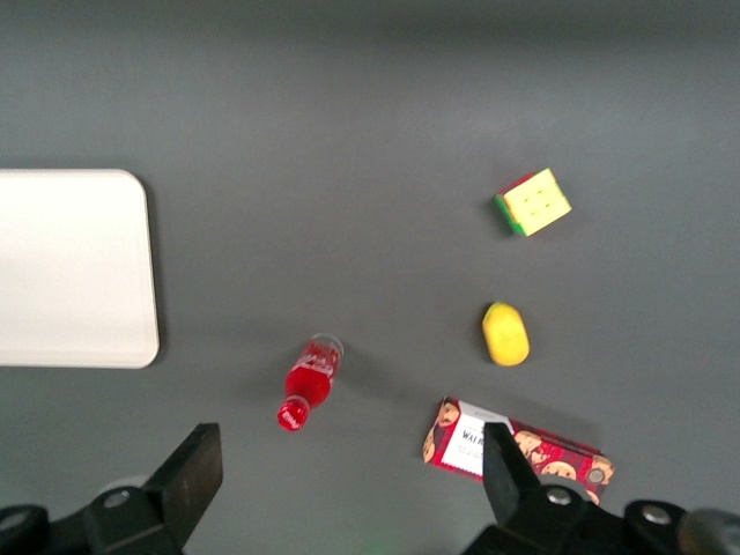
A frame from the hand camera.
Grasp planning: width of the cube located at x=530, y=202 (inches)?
2.6in
